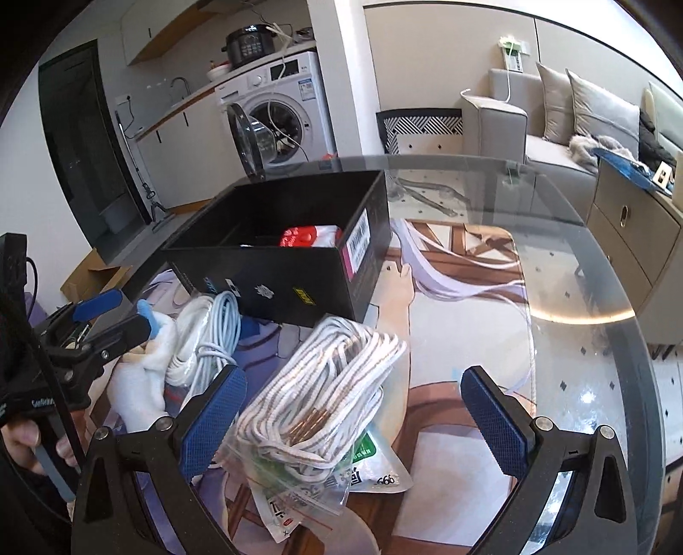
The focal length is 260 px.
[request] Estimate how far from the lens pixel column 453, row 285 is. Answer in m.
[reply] 0.197 metres.
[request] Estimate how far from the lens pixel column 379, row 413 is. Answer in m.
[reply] 0.138 metres.
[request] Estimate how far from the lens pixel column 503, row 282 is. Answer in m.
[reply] 0.190 metres.
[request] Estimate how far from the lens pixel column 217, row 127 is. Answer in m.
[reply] 1.194 metres.
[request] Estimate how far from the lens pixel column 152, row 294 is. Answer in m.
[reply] 0.269 metres.
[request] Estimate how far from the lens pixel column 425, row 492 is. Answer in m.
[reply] 0.102 metres.
